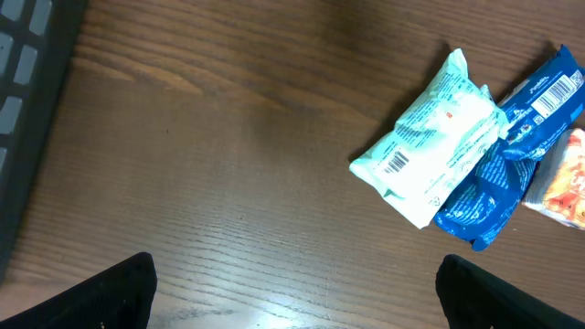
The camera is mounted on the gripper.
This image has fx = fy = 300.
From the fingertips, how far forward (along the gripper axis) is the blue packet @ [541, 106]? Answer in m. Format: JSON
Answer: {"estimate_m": 0.167}
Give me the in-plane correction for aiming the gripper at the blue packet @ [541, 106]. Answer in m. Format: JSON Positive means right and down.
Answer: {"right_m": 0.202, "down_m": -0.009}
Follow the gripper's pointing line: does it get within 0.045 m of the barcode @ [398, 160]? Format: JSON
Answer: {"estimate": false}
